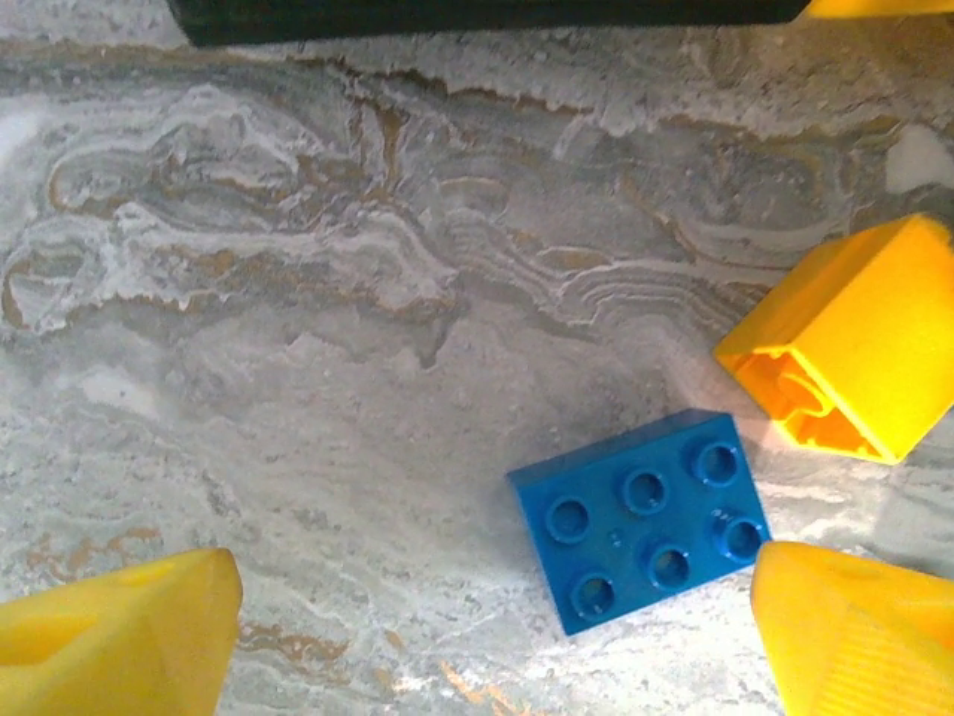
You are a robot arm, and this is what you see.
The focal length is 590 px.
the blue six-stud brick at (641, 519) offset left or right (centimetres; positive means left): -3.0
left/right shift for the yellow brick at (857, 343) (centimetres; count left as positive): -7.0
